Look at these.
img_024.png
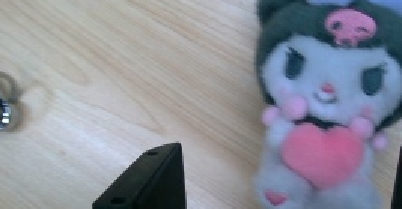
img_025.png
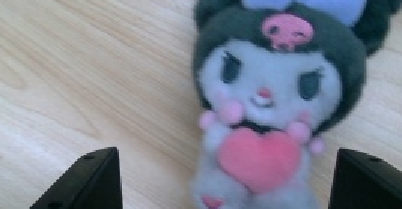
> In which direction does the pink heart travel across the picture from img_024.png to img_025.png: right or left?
left
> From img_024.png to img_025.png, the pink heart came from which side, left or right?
right
